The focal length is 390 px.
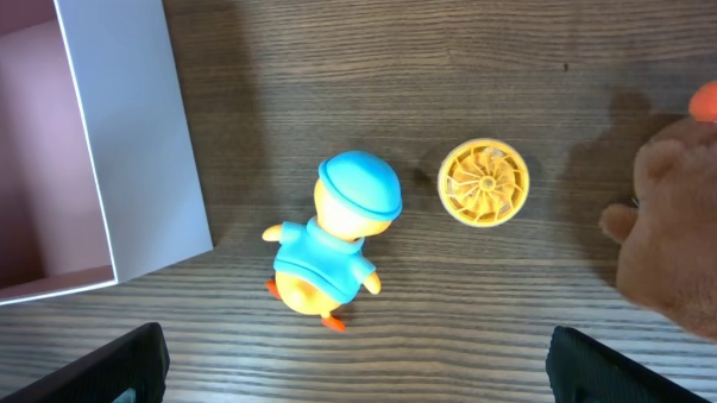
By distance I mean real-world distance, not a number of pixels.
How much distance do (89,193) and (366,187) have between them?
0.217 meters

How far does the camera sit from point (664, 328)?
23.5cm

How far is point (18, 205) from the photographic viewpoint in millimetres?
294

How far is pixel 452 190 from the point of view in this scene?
8.85 inches

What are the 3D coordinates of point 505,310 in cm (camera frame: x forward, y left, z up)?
(24.9, -9.6, -7.1)

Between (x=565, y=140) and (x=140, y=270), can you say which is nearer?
(x=140, y=270)

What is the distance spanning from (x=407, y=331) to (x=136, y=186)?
0.188 m

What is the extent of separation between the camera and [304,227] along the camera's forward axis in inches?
9.19

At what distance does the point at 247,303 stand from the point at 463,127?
191 mm

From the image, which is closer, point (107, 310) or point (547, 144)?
point (547, 144)

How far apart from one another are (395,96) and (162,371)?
203 millimetres

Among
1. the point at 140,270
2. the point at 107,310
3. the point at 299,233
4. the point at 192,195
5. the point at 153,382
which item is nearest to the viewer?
the point at 153,382

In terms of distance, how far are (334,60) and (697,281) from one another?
0.745 feet

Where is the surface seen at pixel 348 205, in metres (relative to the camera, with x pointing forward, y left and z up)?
(0.207, 0.005, -0.002)

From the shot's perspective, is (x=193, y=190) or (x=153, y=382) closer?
(x=153, y=382)

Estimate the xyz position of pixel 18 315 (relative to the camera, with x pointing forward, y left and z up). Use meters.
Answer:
(0.305, 0.270, -0.091)

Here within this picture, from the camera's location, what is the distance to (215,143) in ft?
0.885

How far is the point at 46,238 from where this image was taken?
0.959 feet

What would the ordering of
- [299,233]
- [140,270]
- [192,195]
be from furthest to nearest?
[192,195] → [299,233] → [140,270]

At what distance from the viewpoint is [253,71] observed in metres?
0.262

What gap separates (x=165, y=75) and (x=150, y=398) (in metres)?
0.226

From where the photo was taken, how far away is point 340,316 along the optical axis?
10.44 inches

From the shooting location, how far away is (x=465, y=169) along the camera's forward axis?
222mm
